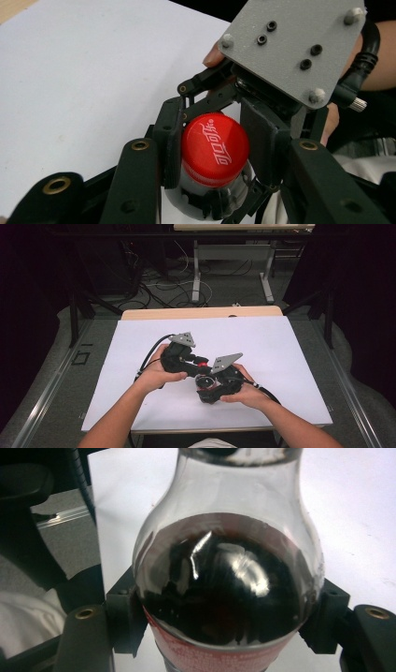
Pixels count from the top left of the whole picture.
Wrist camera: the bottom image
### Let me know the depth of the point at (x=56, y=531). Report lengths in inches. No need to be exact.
50 inches

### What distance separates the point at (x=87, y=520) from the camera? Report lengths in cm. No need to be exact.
131 centimetres

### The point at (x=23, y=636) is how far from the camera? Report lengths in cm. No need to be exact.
22 centimetres

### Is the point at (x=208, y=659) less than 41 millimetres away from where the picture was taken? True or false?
false

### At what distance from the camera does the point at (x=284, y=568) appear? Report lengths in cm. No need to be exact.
6 centimetres

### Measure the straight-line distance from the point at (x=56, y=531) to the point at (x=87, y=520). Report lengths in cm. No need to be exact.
20 centimetres

